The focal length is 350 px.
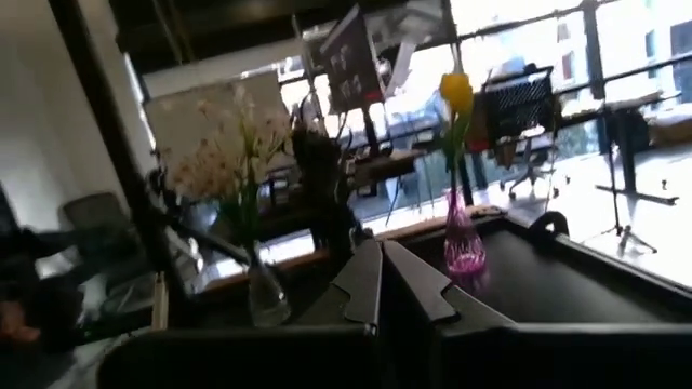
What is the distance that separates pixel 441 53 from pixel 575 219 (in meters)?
2.110

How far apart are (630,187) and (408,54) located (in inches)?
88.60

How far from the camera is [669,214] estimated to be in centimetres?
244.7

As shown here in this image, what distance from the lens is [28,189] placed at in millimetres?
2980

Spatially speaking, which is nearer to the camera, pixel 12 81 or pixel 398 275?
pixel 398 275

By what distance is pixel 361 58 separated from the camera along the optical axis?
1168mm

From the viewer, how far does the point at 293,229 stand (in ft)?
3.628

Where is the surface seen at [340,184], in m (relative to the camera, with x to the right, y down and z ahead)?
(-0.021, -0.018, 0.592)

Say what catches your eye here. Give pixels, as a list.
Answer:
- clear vase [265,294]

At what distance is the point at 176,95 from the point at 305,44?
1.332 meters

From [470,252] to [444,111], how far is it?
0.246m

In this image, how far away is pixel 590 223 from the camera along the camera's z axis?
2610 mm

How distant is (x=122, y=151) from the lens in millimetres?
668

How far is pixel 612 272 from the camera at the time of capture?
49.4 centimetres

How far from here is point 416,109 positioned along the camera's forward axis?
3760 mm

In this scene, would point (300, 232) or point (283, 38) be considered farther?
point (283, 38)

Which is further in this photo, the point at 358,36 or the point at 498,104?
the point at 498,104

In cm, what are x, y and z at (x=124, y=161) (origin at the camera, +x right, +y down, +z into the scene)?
(-43.8, -6.4, 67.1)
